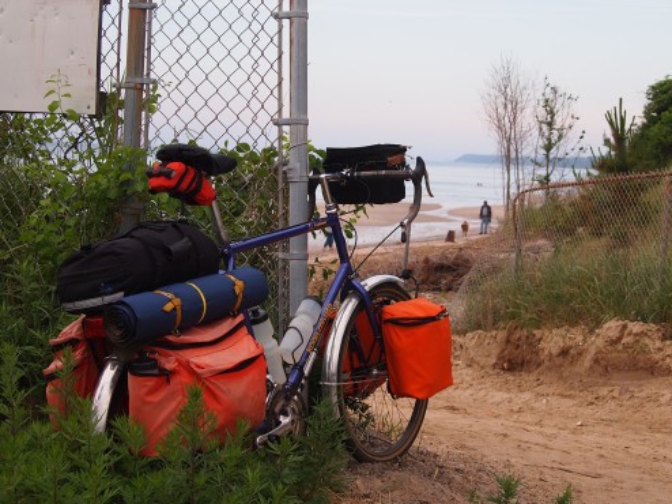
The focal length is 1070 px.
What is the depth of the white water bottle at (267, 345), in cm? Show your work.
Edge pixels: (255, 307), (282, 384)
Real size: about 34.2 cm
Size in pixels = sqrt((282 - 255)^2 + (384 - 307)^2) = 82 px
Distance from the camera = focal length * real size / size in pixels = 1070 * 34.2 / 82 = 446.3 cm
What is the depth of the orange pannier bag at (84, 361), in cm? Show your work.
Edge pixels: (84, 315), (63, 411)
Real size: about 36.6 cm
Size in pixels = sqrt((84 - 63)^2 + (411 - 315)^2) = 98 px
Distance from the camera = focal length * real size / size in pixels = 1070 * 36.6 / 98 = 399.6 cm
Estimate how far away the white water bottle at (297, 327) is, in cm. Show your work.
Edge pixels: (316, 298), (285, 363)
Real size: about 32.1 cm
Size in pixels = sqrt((316 - 285)^2 + (363 - 298)^2) = 72 px
Distance from the camera = focal length * real size / size in pixels = 1070 * 32.1 / 72 = 477.0 cm
